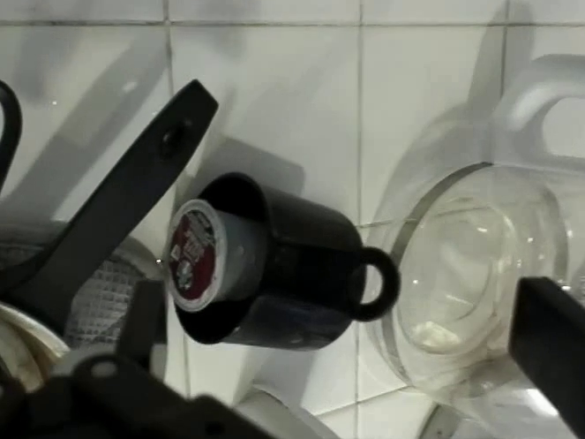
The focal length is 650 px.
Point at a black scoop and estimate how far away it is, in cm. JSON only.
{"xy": [307, 251], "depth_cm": 25.7}
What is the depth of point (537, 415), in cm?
33.7
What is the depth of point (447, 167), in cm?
38.9
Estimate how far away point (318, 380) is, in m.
0.38
